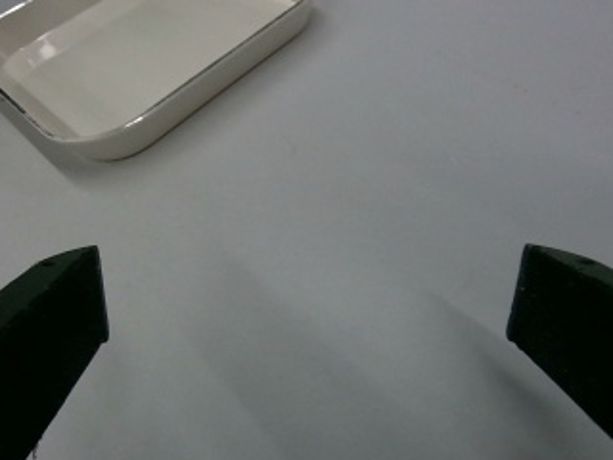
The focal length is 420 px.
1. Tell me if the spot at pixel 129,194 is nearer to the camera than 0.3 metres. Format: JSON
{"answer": true}
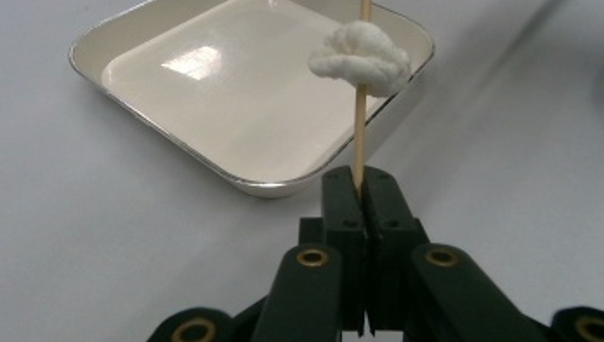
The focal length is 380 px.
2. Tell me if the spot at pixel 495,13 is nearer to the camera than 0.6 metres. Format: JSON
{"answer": true}
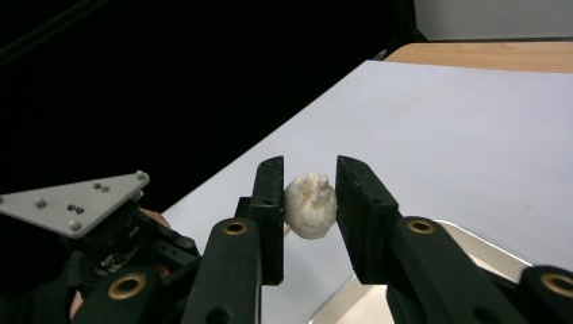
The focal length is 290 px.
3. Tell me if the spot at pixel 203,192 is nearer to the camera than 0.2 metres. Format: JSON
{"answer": false}
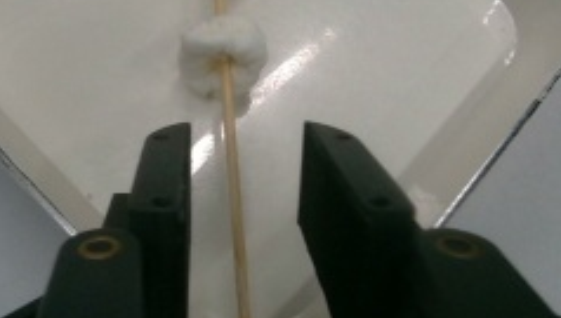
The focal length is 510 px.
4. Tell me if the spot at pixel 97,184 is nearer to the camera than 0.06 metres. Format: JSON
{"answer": false}
